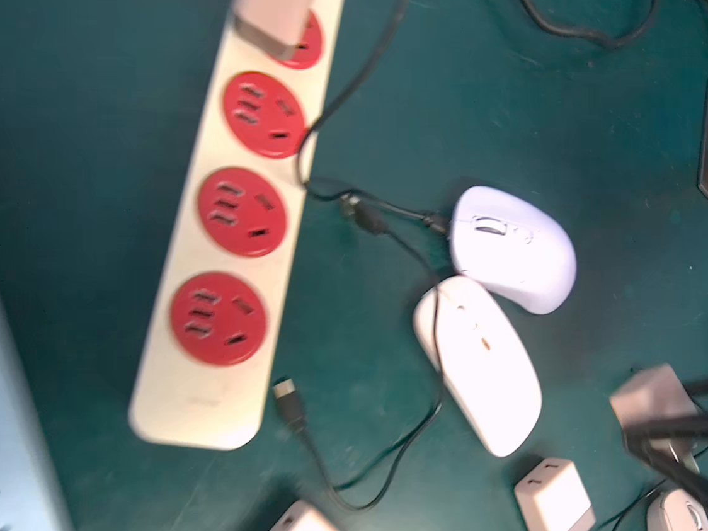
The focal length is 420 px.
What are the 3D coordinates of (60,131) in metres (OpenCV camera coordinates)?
(-0.116, -0.048, 0.209)

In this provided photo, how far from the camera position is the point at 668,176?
1.259 ft

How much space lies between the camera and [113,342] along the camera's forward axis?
7.71 inches

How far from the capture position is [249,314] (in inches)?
7.44

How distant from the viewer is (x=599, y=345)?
0.30 meters

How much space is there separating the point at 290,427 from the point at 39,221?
128 mm

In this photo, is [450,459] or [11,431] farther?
[450,459]

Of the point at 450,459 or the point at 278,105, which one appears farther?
the point at 450,459

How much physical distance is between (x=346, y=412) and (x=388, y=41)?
0.21m

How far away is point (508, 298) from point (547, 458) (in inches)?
4.20

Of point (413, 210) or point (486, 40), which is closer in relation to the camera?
point (413, 210)

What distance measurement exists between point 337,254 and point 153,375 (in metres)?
0.10

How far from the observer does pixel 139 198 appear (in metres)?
0.21

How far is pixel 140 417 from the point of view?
0.17m

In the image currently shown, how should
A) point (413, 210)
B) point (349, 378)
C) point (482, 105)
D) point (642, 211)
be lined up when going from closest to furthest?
point (349, 378)
point (413, 210)
point (482, 105)
point (642, 211)

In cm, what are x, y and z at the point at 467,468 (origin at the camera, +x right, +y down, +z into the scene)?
(6.9, 11.7, 23.8)

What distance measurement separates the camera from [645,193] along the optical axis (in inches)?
14.31

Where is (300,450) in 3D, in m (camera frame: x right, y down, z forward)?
(-0.026, 0.088, 0.209)

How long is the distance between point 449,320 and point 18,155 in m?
0.20

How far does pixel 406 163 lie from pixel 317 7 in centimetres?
8.4

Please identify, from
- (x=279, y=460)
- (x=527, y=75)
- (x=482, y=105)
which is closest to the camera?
(x=279, y=460)

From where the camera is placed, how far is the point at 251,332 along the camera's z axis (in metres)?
0.19

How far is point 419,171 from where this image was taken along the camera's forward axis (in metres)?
0.27
